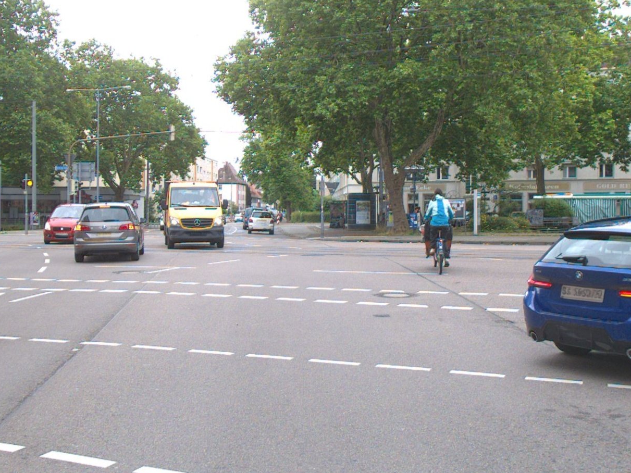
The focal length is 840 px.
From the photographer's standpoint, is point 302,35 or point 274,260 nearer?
point 274,260

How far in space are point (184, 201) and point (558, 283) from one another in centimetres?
2269

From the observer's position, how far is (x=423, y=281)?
55.3ft

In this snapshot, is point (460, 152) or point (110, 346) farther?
point (460, 152)

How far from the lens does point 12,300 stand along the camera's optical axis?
14.4 meters

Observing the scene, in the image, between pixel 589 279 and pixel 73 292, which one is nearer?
pixel 589 279

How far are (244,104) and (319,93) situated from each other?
508 cm

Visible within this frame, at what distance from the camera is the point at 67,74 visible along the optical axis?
67.2m

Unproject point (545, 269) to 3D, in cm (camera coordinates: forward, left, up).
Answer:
(821, -222, -30)

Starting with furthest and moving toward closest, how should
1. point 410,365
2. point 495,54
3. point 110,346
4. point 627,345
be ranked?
point 495,54
point 110,346
point 410,365
point 627,345

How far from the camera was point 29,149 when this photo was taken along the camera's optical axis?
209 feet

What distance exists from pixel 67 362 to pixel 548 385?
466cm

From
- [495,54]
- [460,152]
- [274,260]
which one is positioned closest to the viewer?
[274,260]

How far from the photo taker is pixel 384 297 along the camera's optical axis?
555 inches

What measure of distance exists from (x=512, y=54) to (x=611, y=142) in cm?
3557

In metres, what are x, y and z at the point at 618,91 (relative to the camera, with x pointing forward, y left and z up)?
(75.01, -26.71, 12.20)

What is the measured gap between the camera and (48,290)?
1587 centimetres

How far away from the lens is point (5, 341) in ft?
32.1

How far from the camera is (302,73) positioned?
45.9 m

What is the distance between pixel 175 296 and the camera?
14425mm

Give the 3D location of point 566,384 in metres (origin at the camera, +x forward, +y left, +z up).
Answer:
(7.63, -2.23, -1.26)

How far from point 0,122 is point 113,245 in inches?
1737

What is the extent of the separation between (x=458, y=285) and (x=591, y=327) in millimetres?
8379
